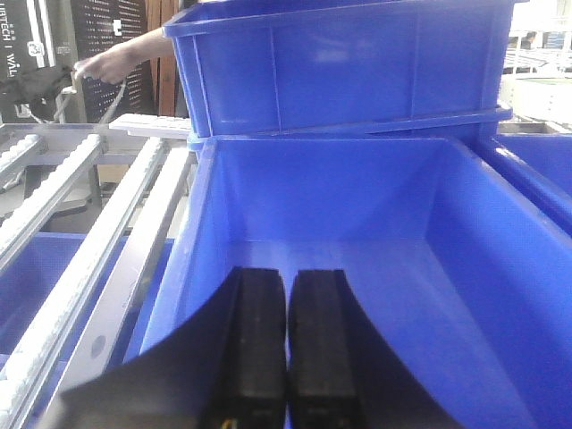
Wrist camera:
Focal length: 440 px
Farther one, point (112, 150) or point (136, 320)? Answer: point (112, 150)
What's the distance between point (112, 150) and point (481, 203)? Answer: 31.9 in
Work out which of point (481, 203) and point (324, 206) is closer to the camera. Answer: point (481, 203)
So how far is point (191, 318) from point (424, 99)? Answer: 23.3 in
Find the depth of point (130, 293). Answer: 21.1 in
